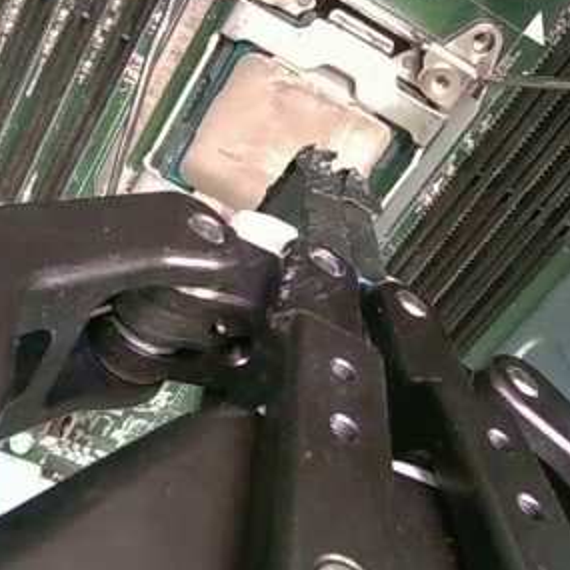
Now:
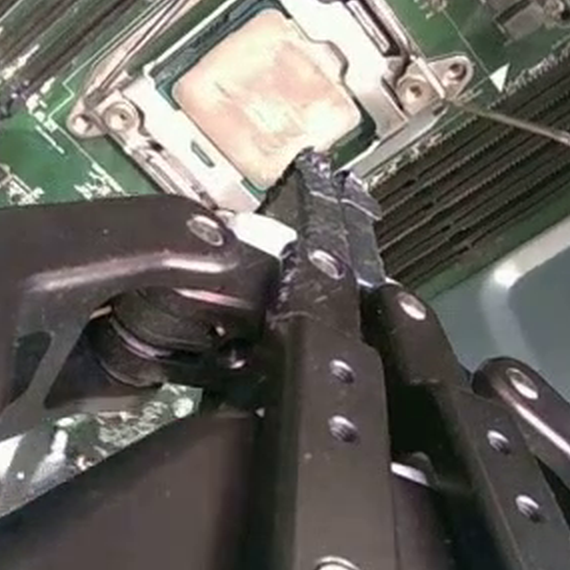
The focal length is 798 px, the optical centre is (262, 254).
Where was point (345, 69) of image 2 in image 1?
[353, 87]
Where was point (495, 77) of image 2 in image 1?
[530, 31]
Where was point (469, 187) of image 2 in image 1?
[545, 160]
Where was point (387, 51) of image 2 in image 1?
[393, 50]
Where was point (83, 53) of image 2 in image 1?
[79, 166]
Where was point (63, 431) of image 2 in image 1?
hidden
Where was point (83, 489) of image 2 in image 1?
on the gripper
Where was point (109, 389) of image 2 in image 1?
on the gripper
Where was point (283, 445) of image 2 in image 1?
on the gripper
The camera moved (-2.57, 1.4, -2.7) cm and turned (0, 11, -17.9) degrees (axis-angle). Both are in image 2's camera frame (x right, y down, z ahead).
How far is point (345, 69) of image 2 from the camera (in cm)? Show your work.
In image 1: (353, 87)
Lens distortion: small
Corrected for the turn = (353, 87) rotated by (0, -11, 17.9) degrees = (248, 101)
Shift in x = 248 - 345 = -97 px
Pixels from centre = 248 - 262 = -14 px
Depth = (focal length * move right - pixels from centre * move ahead) / shift = (798 * (-2.57) - (-14) * (-2.7)) / (-97) = (-2050.86 - 37.8) / (-97) = -2088.66 / (-97) = 21.5 cm
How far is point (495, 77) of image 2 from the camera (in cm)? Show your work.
In image 1: (530, 31)
Lens distortion: small
Corrected for the turn = (530, 31) rotated by (0, -11, 17.9) degrees = (422, 108)
Shift in x = 422 - 495 = -73 px
Pixels from centre = 422 - 262 = 160 px
Depth = (focal length * move right - pixels from centre * move ahead) / shift = (798 * (-2.57) - 160 * (-2.7)) / (-73) = (-2050.86 - (-432)) / (-73) = -1618.86 / (-73) = 22.2 cm
